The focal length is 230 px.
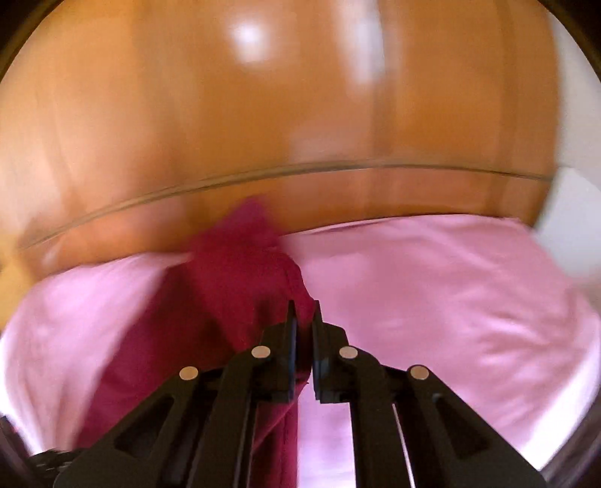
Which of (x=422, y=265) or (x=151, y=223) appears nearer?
(x=422, y=265)

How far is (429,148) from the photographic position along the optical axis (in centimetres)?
40.0

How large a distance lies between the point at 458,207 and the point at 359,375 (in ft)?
2.01

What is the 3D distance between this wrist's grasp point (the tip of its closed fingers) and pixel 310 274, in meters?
0.27

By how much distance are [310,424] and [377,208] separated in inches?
17.70

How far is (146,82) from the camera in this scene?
26.8cm

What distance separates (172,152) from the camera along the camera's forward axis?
37.8 cm

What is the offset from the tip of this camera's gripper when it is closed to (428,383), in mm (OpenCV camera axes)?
(39, 6, -75)

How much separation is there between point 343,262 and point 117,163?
526 mm

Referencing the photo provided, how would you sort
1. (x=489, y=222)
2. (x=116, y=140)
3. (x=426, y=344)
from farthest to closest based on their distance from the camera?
1. (x=489, y=222)
2. (x=116, y=140)
3. (x=426, y=344)

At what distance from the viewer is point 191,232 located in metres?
0.51

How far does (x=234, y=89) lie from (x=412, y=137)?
1.151ft

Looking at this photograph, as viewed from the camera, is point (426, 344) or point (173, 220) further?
point (173, 220)

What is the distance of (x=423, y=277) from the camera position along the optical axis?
36.4cm

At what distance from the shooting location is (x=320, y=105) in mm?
348

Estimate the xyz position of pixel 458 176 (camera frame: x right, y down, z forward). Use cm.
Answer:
(38.3, -17.0, 44.1)

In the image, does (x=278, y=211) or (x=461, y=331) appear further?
(x=278, y=211)

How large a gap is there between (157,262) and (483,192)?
84.4 cm

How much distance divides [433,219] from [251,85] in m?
0.48

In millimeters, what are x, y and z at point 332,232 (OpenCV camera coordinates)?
(71, -33, 489)

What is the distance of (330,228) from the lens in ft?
1.64

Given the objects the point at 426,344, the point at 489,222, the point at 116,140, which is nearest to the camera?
the point at 426,344

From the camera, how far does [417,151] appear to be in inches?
16.00

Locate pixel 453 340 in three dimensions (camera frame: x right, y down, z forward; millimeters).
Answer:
(227, 137, 263)

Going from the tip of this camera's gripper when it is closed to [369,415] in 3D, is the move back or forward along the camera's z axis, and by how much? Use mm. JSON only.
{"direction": "back", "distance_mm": 84}

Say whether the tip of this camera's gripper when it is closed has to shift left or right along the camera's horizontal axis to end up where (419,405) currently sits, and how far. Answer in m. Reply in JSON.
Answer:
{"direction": "right", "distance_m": 0.032}

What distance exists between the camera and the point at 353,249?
1.438ft
